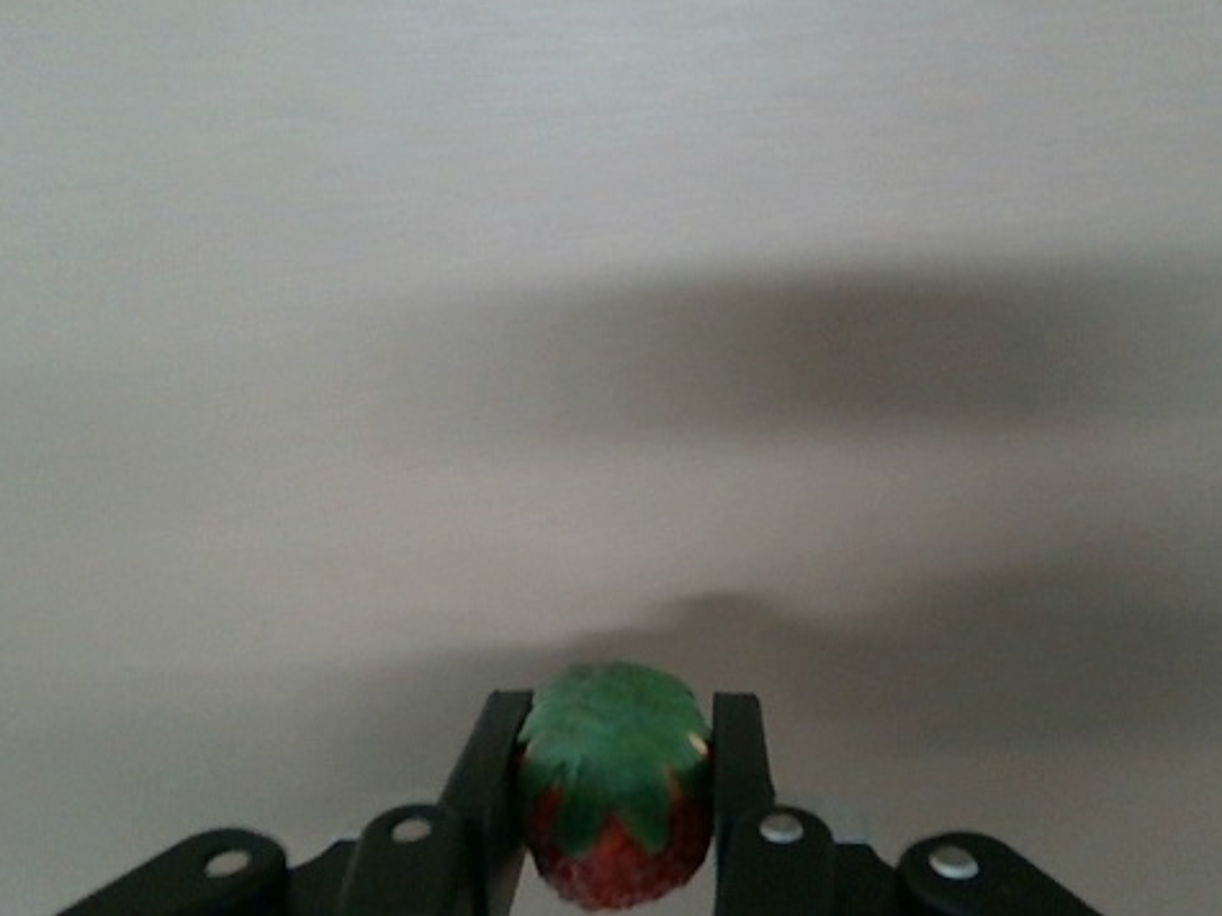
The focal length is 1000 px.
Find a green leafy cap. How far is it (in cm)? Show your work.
Position in the image: (613, 734)
Opposite edges: (523, 759), (706, 759)
Apparent span = 706 - 523 = 183 px
True span ≈ 2.5 cm
Distance = focal length × true span / apparent span = 1000 × 2.5 / 183 = 13.7 cm
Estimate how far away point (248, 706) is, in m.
0.192
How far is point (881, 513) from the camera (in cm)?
17.3
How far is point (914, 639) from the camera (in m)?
0.178
